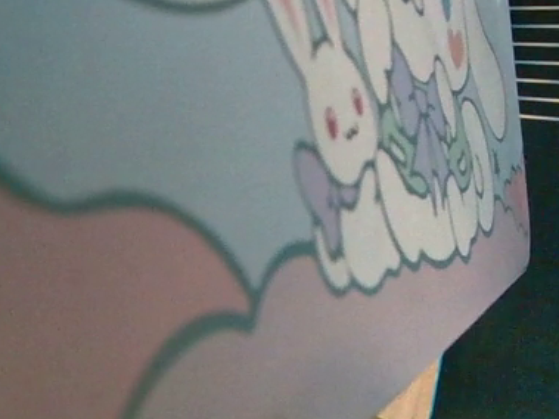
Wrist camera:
(1) Guess how far pixel <553, 255> is from the lens. Roughly is fine.
Solution: 24 in
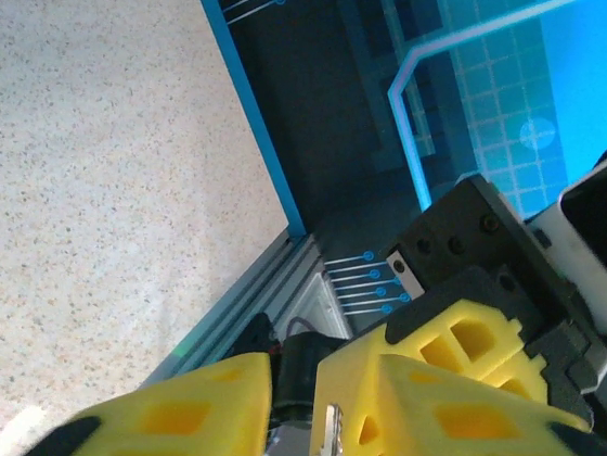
(2) Guess how far pixel <385, 66> is from the lens. Roughly is fine.
Solution: 23 in
